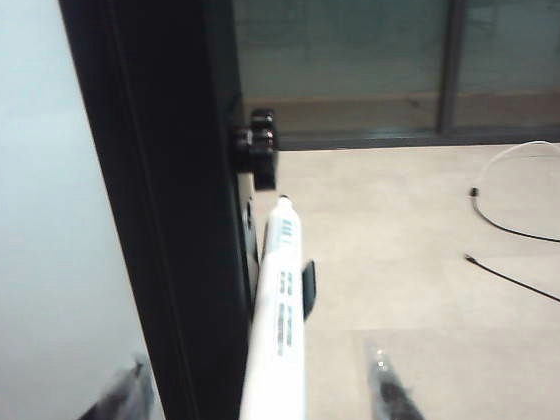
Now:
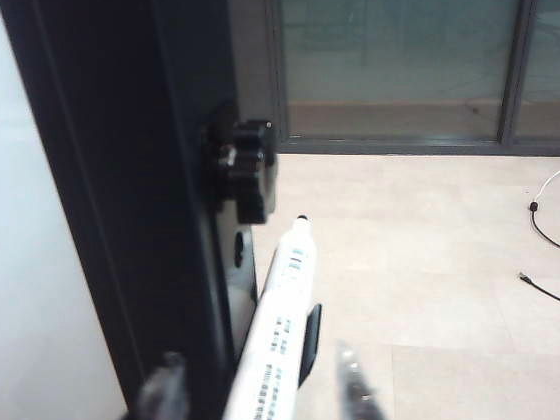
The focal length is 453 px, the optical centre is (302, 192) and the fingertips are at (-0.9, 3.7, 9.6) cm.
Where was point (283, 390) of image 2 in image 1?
[294, 321]
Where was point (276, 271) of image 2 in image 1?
[272, 237]
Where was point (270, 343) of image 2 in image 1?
[279, 288]
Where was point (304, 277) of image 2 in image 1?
[295, 241]
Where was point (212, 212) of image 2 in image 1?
[235, 181]
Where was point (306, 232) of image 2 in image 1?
[290, 207]
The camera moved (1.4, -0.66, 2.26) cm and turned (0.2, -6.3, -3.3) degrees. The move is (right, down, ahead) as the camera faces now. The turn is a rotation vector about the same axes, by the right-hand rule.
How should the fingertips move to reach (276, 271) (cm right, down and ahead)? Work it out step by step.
Same point in image 1: (272, 237)
Lens distortion: small
Without the rotation = (272, 237) rotated by (-0.2, 6.3, 3.3) degrees = (319, 238)
Shift in x = 319 - 276 = 43 px
Pixels from centre = 319 - 302 = 17 px
Depth = (focal length * move right - pixels from centre * move ahead) / shift = (453 * 1.4 - 17 * 2.26) / 43 = (634.2 - 38.42) / 43 = 595.78 / 43 = 13.9 cm
Right of the camera = (x - centre x) * depth / focal length = (276 - 302) * 13.9 / 453 = -0.8 cm
Down from the camera = (y - centre y) * depth / focal length = (271 - 192) * 13.9 / 453 = 2.4 cm
Offset = (right, down, depth) - fingertips = (-0.8, 2.4, 13.9) - (-0.9, 3.7, 9.6) = (0.1, -1.3, 4.3) cm
Between the fingers? no
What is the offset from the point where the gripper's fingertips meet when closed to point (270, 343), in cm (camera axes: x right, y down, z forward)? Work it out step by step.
Same point in image 1: (279, 288)
Lens distortion: small
Without the rotation = (279, 288) rotated by (-0.2, 6.3, 3.3) degrees = (323, 290)
Shift in x = 323 - 270 = 53 px
Pixels from centre = 323 - 302 = 21 px
Depth = (focal length * move right - pixels from centre * move ahead) / shift = (453 * 1.4 - 21 * 2.26) / 53 = (634.2 - 47.46) / 53 = 586.74 / 53 = 11.1 cm
Right of the camera = (x - centre x) * depth / focal length = (270 - 302) * 11.1 / 453 = -0.8 cm
Down from the camera = (y - centre y) * depth / focal length = (343 - 192) * 11.1 / 453 = 3.7 cm
Offset = (right, down, depth) - fingertips = (-0.8, 3.7, 11.1) - (-0.9, 3.7, 9.6) = (0.1, 0.0, 1.5) cm
Between the fingers? maybe
